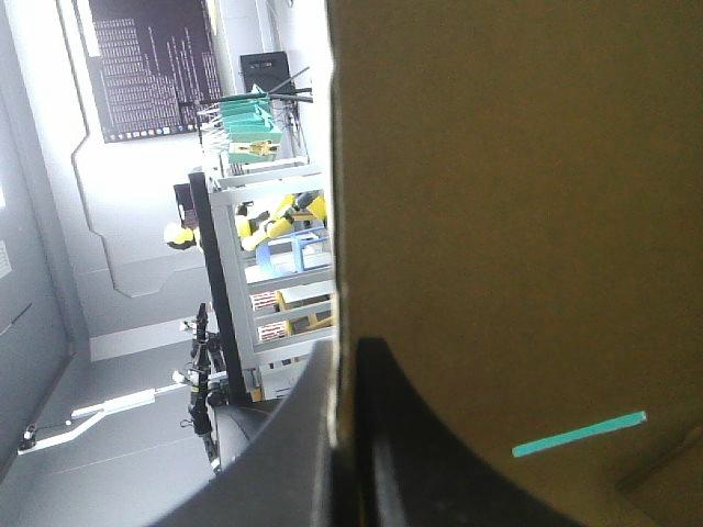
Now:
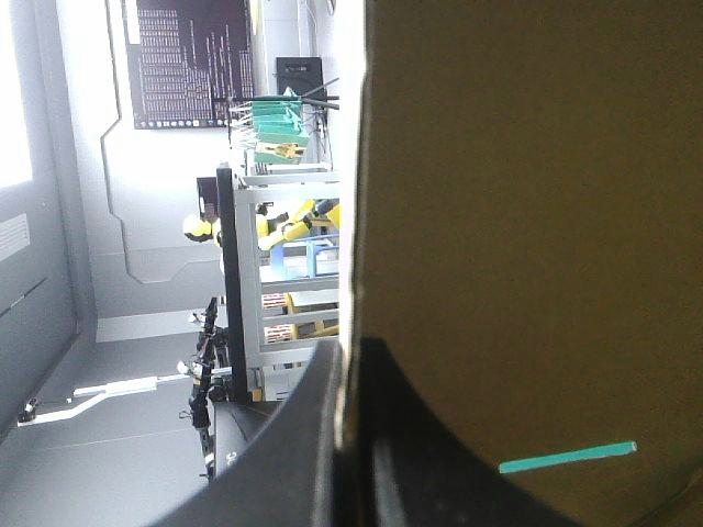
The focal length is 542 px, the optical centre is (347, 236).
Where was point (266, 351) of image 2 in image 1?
[261, 351]
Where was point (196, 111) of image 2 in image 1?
[164, 118]
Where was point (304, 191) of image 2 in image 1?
[283, 187]
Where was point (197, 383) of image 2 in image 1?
[194, 391]
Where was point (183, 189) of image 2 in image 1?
[160, 198]
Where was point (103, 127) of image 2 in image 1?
[73, 144]
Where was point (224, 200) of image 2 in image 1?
[200, 204]
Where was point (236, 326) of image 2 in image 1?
[227, 329]
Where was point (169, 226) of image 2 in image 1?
[151, 237]
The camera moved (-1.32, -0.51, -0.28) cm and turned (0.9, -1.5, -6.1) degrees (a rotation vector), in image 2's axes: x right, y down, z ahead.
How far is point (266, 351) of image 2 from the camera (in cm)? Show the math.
Same point in image 1: (261, 351)
Lens distortion: small
Without the rotation = (261, 351) rotated by (-0.9, 1.5, 6.1) degrees = (263, 350)
Shift in x = 263 - 266 = -3 px, too small to triangulate
Estimated depth ≈ 209.8 cm
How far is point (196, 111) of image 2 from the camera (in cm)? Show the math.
Same point in image 1: (164, 118)
Lens distortion: small
Without the rotation = (164, 118) rotated by (-0.9, 1.5, 6.1) degrees = (193, 110)
Shift in x = 193 - 196 = -3 px, too small to triangulate
Estimated depth ≈ 559.4 cm
